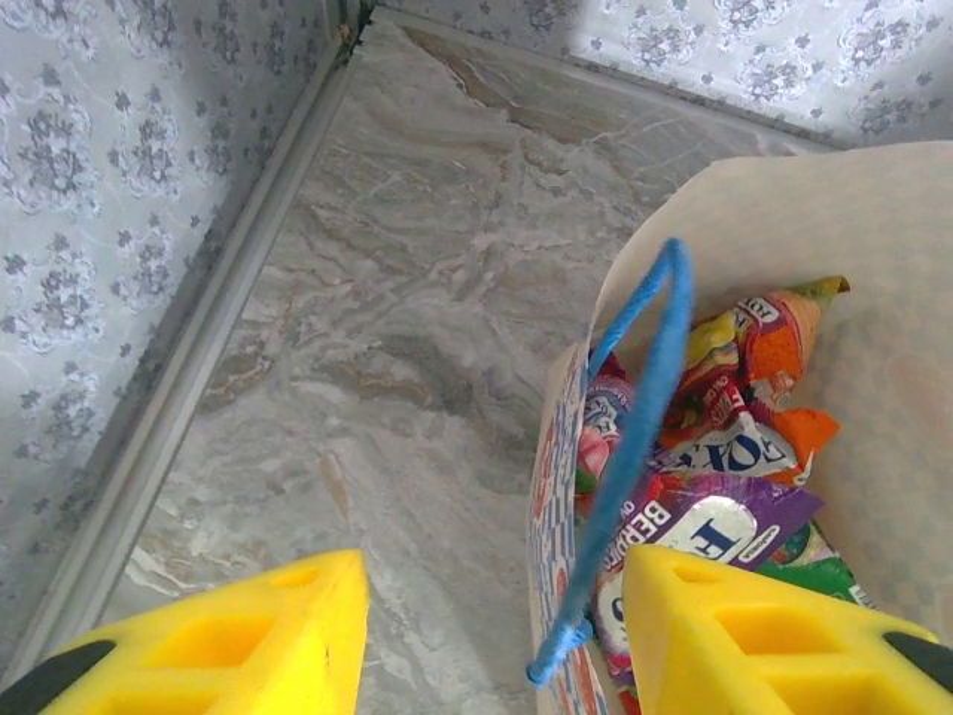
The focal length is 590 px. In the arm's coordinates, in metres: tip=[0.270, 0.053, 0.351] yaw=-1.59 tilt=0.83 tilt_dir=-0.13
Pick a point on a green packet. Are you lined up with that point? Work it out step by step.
Green packet: pixel (806, 562)
Spot straight below the gripper: (430, 588)
Gap right in the picture ≈ 0.190 m
Gap up in the picture ≈ 0.013 m
Picture right, in the arm's axes = (cos(yaw), sin(yaw)) = (cos(-1.59), sin(-1.59)) = (-0.019, -1.000)
Picture up, in the arm's axes = (-sin(yaw), cos(yaw)) = (1.000, -0.019)
Move = gap right × picture right + gap up × picture up = 0.190 × (-0.019, -1.000) + 0.013 × (1.000, -0.019) = (0.009, -0.190) m
Target = tip + move = (0.270, 0.053) + (0.009, -0.190) = (0.279, -0.137) m
Distance to move = √(0.009² + (-0.190)²) = 0.190 m
Lined up (within 0.02 m)? 0.190 ≥ 0.02, so no
